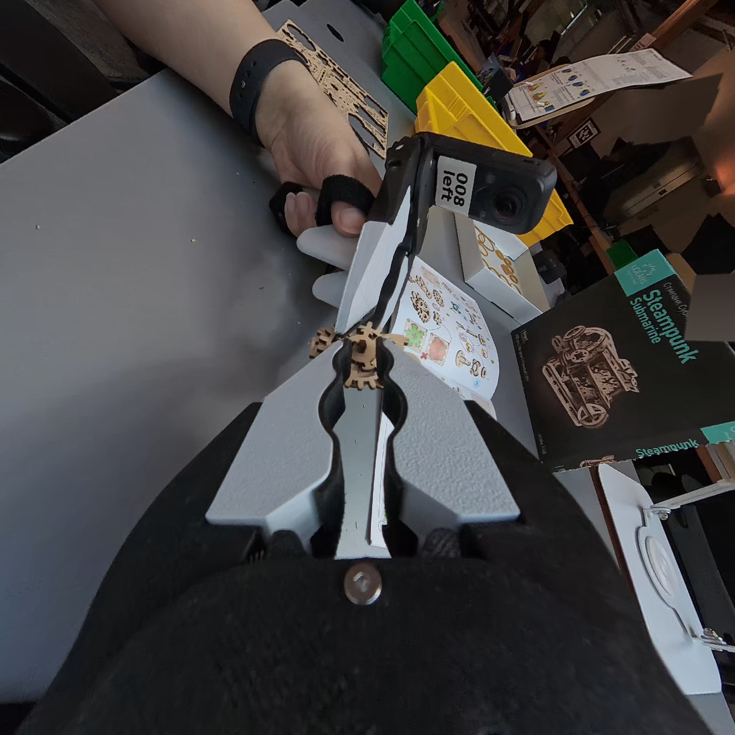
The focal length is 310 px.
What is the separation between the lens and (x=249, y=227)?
0.234 metres

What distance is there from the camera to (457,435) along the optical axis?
83 mm

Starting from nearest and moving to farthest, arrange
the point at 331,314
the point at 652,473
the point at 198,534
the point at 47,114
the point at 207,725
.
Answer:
the point at 207,725 → the point at 198,534 → the point at 331,314 → the point at 47,114 → the point at 652,473

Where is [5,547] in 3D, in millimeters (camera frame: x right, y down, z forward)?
(-123, 61, 106)

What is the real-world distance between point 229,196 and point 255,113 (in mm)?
66

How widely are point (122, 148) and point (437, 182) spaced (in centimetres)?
21.5

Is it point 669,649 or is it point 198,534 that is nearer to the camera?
point 198,534

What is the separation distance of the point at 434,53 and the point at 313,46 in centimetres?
26.5

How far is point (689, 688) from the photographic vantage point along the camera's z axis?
0.313 meters

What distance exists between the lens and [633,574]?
0.344 m

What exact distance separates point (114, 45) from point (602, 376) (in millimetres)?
1929

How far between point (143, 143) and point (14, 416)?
192mm

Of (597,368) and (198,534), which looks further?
(597,368)

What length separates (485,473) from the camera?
0.239ft

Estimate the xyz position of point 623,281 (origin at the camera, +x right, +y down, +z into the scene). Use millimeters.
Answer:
(279, -94, 337)

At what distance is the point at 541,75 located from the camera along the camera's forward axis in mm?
1102

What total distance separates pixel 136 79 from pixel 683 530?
2454 mm

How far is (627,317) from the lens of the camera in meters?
0.318

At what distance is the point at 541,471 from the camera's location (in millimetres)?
73

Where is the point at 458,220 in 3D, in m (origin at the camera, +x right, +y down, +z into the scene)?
(0.145, -0.234, 0.493)

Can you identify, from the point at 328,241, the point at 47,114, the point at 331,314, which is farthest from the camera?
the point at 47,114

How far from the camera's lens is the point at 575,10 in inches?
165.96

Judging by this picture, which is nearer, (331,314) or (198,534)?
(198,534)
